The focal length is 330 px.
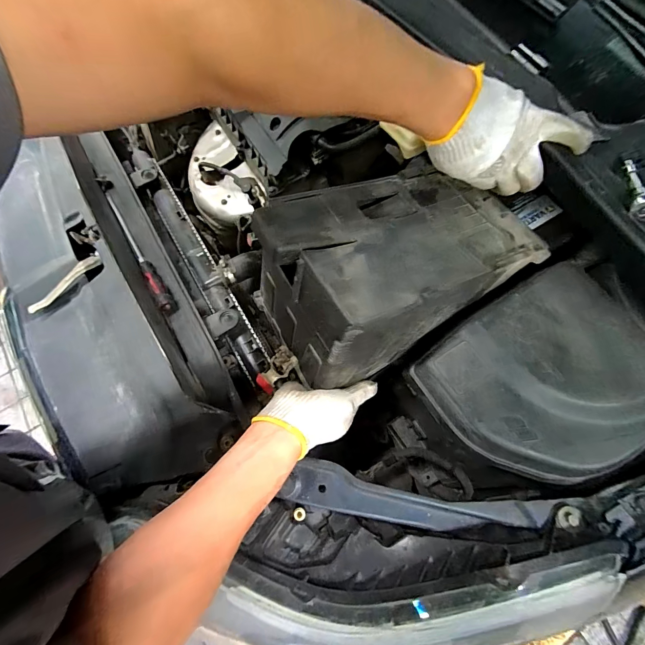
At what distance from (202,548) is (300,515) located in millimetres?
150

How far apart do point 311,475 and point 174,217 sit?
51.2cm

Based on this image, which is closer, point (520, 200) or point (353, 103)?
point (353, 103)

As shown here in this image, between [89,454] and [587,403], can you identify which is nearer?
[587,403]

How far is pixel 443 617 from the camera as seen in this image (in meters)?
0.326

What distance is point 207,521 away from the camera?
300mm

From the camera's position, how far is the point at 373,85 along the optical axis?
0.256m

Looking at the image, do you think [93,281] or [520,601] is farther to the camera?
[93,281]

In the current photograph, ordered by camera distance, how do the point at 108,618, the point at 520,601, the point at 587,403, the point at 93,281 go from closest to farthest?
the point at 108,618 → the point at 520,601 → the point at 587,403 → the point at 93,281

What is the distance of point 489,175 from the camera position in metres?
0.371

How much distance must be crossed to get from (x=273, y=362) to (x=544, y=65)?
1.590 feet

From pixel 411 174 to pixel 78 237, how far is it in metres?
0.554

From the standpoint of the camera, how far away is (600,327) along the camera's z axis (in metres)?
0.369

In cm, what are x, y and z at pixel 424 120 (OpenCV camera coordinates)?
(9.4, -18.5, 30.1)

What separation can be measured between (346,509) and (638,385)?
350 millimetres

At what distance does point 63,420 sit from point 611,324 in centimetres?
76.9

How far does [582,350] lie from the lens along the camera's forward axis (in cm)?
36.6

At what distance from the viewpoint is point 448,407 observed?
388 mm

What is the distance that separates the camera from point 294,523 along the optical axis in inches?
16.18

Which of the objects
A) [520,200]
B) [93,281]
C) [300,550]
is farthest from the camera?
[93,281]

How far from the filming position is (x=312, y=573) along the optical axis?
375 millimetres

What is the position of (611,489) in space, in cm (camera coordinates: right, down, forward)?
(29.7, 17.2, 33.7)

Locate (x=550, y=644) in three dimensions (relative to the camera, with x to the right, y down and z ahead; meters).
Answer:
(0.746, 1.054, 1.072)
